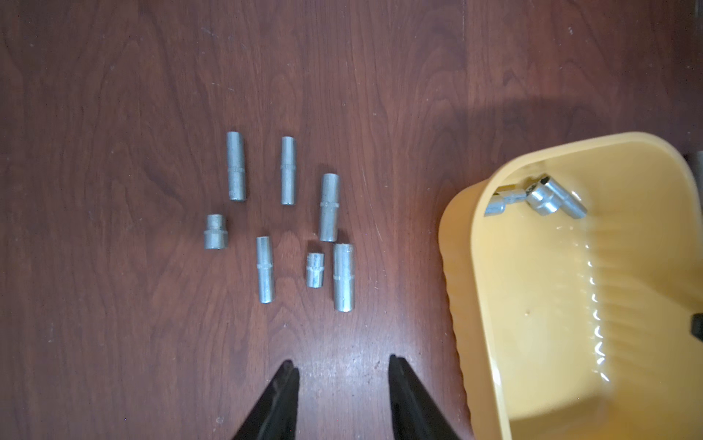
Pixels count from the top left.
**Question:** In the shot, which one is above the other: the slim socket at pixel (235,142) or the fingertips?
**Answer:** The slim socket at pixel (235,142)

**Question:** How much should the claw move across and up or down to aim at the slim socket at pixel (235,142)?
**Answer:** Left: 82 mm, up: 55 mm

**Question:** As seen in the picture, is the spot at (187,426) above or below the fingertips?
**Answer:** Below

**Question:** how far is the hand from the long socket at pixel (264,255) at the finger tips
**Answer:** 112 mm

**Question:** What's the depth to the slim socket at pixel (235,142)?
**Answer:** 179 mm

